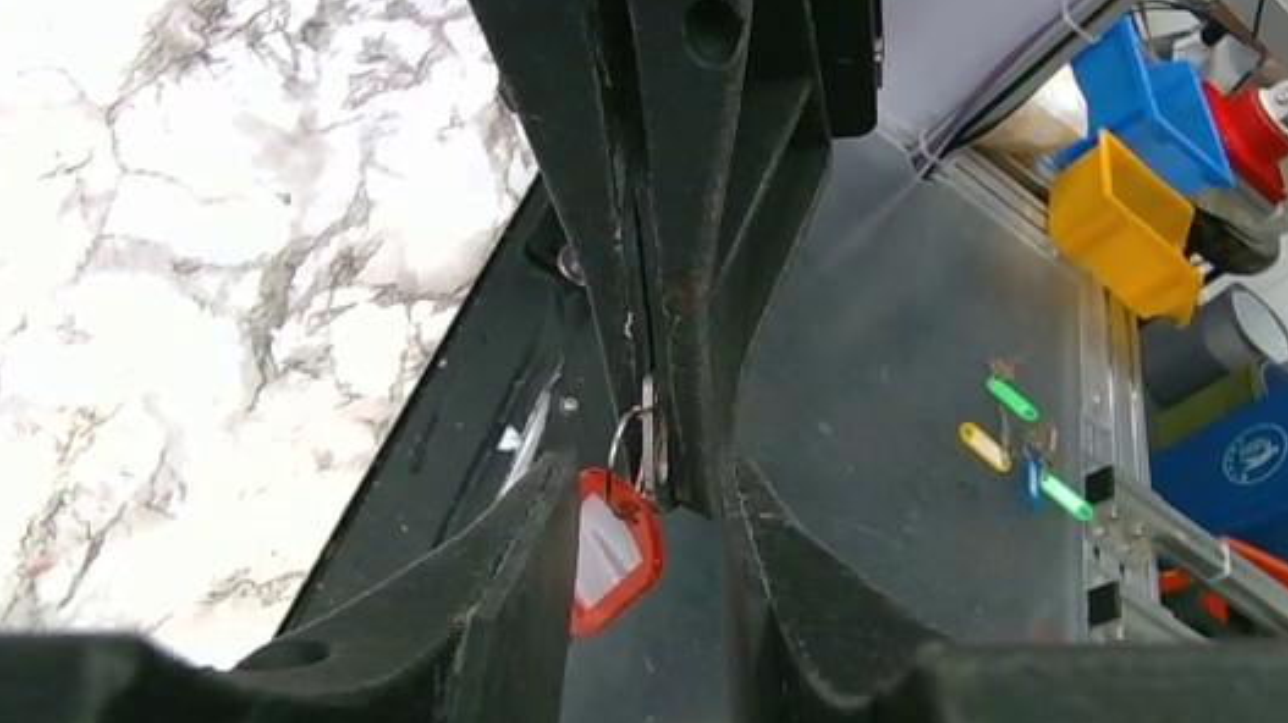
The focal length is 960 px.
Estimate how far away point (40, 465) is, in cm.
38.9
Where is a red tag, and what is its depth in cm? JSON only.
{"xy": [619, 528], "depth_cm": 15.8}
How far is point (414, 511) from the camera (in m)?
0.469
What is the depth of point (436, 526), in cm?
47.2
